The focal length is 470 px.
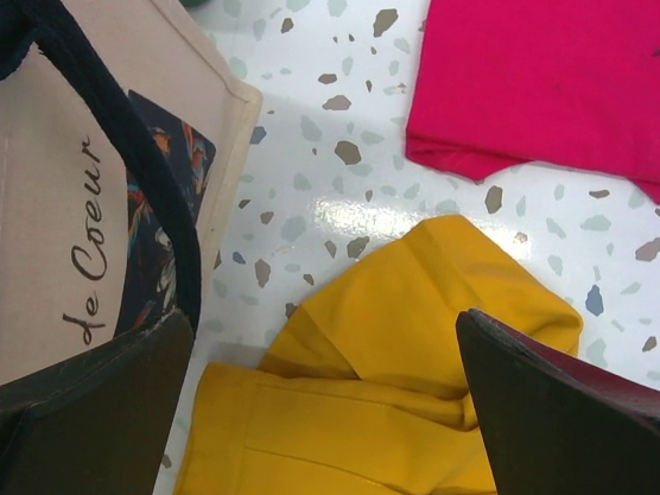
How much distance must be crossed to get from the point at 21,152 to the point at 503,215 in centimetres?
30.3

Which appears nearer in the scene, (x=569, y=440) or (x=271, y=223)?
(x=569, y=440)

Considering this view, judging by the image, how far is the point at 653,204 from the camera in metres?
0.336

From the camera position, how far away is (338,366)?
32.3 cm

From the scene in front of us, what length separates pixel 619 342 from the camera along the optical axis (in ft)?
1.095

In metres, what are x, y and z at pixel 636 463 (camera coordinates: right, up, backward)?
(0.043, -0.030, -0.064)

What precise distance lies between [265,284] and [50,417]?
0.918 ft

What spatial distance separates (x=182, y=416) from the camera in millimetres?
352

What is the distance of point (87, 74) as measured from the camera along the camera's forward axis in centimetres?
12.6

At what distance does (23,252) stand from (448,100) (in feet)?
0.947

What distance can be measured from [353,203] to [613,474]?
29.1cm

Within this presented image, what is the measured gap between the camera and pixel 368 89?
35.3cm

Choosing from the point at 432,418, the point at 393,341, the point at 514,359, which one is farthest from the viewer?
the point at 393,341

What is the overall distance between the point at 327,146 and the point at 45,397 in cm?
29.8

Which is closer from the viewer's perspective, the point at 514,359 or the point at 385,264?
the point at 514,359

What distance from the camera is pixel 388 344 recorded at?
0.316m

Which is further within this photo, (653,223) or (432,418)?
(653,223)

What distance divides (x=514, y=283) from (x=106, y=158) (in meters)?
0.243

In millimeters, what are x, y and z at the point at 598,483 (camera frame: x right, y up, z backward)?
(43, -37, -72)

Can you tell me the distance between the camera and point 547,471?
89 mm

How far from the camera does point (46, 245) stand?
0.441 ft

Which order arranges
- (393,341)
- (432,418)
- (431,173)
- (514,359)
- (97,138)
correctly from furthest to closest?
(431,173), (393,341), (432,418), (97,138), (514,359)

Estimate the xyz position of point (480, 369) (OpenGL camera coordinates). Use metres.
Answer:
(0.042, -0.034, -0.130)
